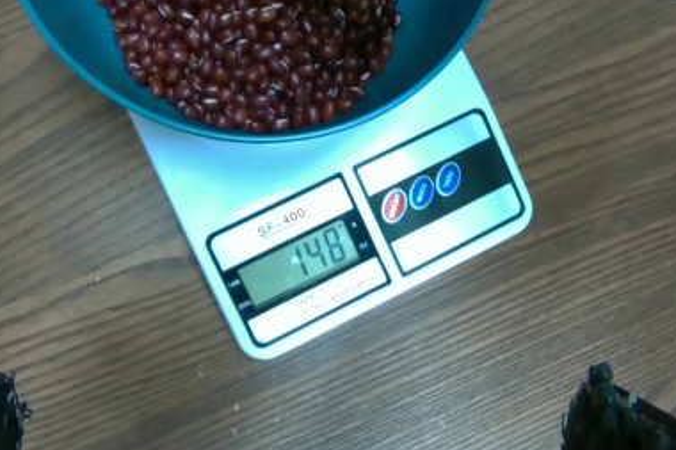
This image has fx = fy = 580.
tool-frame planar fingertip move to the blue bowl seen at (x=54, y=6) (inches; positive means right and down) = (-3.3, -1.8)
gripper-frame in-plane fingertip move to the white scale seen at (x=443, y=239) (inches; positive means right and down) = (+2.6, +2.4)
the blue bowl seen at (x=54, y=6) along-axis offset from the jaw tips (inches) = 5.3
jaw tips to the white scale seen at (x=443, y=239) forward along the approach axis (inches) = 6.4
